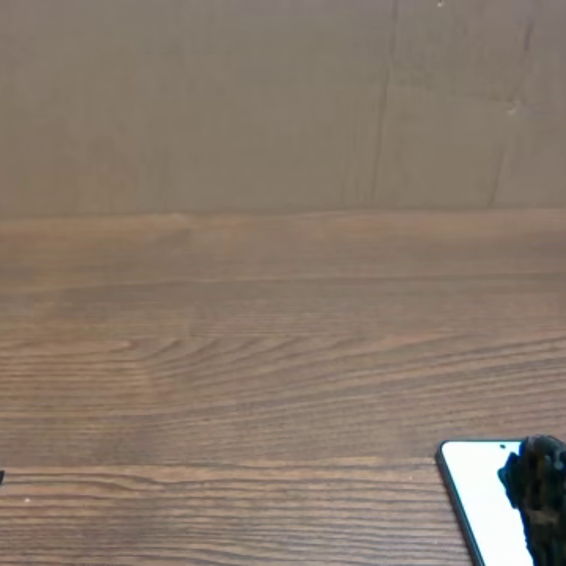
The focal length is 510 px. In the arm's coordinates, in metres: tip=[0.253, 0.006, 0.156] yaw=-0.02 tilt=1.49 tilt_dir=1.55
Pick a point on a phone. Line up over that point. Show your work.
Phone: pixel (480, 496)
Where the gripper would land: below the picture
Error right in the picture ≈ 0.130 m
Error up in the picture ≈ 0.114 m
Picture right, in the arm's axes = (cos(yaw), sin(yaw)) = (cos(-0.02), sin(-0.02)) = (1.000, -0.020)
Picture up, in the arm's axes = (-sin(yaw), cos(yaw)) = (0.020, 1.000)
Move = error right · picture right + error up · picture up = 0.130 · (1.000, -0.020) + 0.114 · (0.020, 1.000) = (0.132, 0.111) m
Target = tip + move = (0.253, 0.006) + (0.132, 0.111) = (0.385, 0.117) m
Distance to move = √(0.132² + 0.111²) = 0.172 m
Lined up already (within 0.02 m)? 0.172 ≥ 0.02, so no
